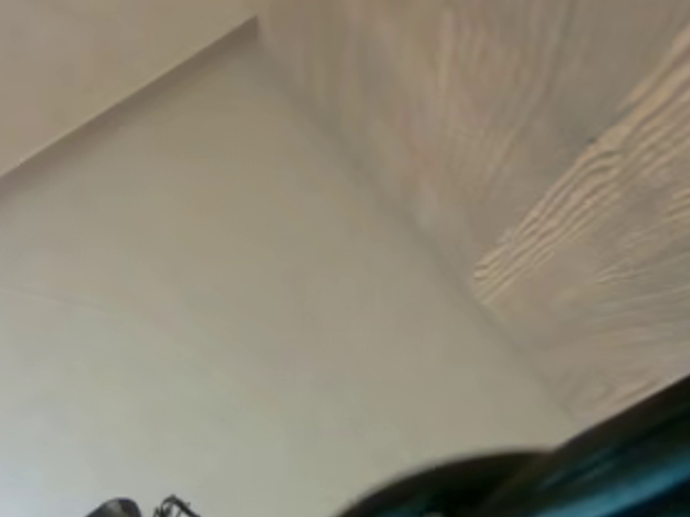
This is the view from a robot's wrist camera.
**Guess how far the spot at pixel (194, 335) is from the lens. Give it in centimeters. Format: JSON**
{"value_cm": 92.2}

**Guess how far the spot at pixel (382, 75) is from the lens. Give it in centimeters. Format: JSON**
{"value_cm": 67.3}

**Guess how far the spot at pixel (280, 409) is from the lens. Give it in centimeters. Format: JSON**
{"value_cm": 91.2}

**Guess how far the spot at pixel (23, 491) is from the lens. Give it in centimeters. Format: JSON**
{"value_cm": 90.2}

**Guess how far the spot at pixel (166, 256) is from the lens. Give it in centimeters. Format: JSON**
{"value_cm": 93.2}

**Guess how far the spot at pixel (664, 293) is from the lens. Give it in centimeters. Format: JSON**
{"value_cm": 48.0}

